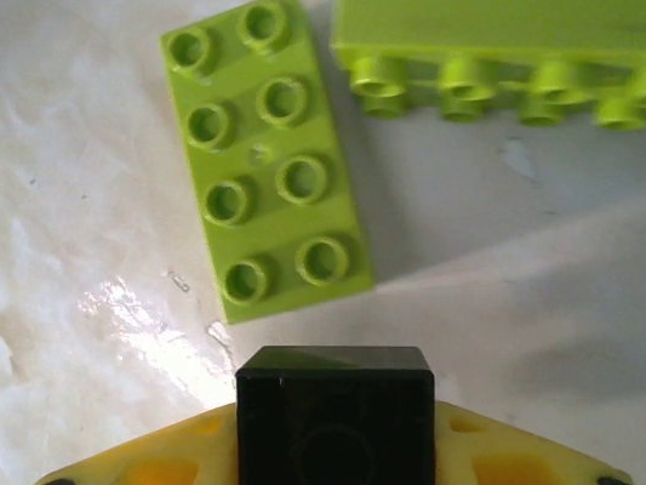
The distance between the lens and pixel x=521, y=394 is 10 centimeters.
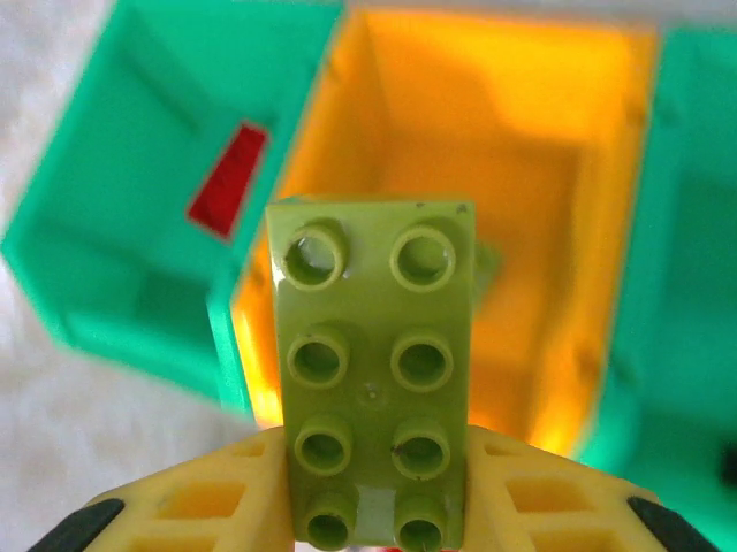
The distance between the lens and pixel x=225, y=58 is 23 centimeters.
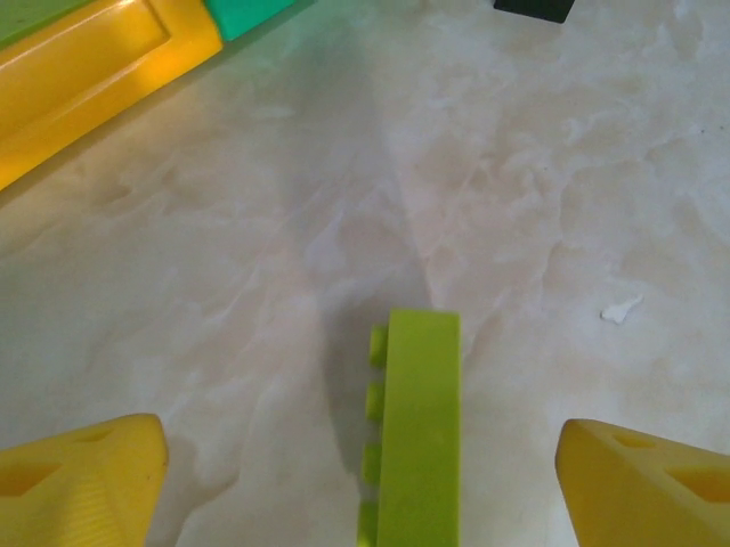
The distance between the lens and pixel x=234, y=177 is 17 centimeters.
